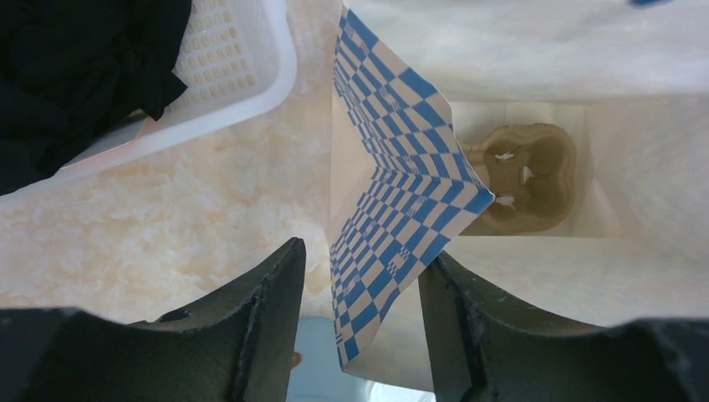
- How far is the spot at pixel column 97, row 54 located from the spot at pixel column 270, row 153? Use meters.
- 0.161 meters
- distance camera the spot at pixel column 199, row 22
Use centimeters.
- 34.7 centimeters
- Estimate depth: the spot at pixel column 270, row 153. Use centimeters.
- 37.3 centimeters
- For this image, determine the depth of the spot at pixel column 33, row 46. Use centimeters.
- 24.9 centimeters
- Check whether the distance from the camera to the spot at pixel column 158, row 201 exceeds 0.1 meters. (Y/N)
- Y
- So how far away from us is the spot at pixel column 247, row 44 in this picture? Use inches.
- 13.9 inches
